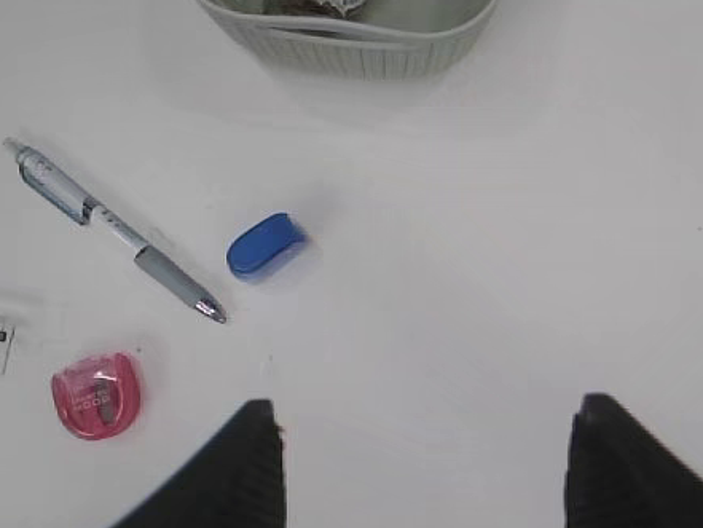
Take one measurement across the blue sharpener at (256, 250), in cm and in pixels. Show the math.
Real span ≈ 3.9 cm
Edge pixels: (231, 271), (292, 222)
Span in pixels = √((292 - 231)² + (271 - 222)²) = 78 px
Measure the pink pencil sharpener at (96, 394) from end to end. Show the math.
Real span ≈ 4.0 cm
Edge pixels: (87, 360), (109, 435)
Span in pixels = √((109 - 87)² + (435 - 360)²) = 78 px
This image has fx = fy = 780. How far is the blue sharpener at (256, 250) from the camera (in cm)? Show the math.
Distance = focal length × real span / span in pixels = 780 × 3.9 / 78 = 39.0 cm
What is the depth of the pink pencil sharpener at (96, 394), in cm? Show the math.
Distance = focal length × real span / span in pixels = 780 × 4.0 / 78 = 40.0 cm
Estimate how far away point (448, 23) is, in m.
0.435
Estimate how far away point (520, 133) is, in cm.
43.4
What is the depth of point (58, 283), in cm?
41.3
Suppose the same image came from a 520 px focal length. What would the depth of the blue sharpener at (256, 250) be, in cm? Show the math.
Distance = focal length × real span / span in pixels = 520 × 3.9 / 78 = 26.0 cm
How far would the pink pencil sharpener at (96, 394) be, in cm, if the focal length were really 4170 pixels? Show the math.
Distance = focal length × real span / span in pixels = 4170 × 4.0 / 78 = 213.8 cm
